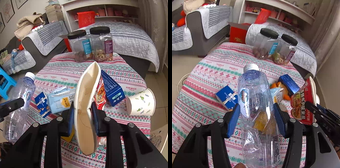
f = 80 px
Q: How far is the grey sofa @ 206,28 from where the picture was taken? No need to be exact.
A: 473mm
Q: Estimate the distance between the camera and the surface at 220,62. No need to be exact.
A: 347mm
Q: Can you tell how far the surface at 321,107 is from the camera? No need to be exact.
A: 148mm
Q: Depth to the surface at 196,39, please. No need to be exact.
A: 480mm
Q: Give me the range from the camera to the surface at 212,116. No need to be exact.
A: 209mm
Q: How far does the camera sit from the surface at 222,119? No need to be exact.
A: 77mm
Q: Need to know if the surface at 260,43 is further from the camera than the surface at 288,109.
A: yes
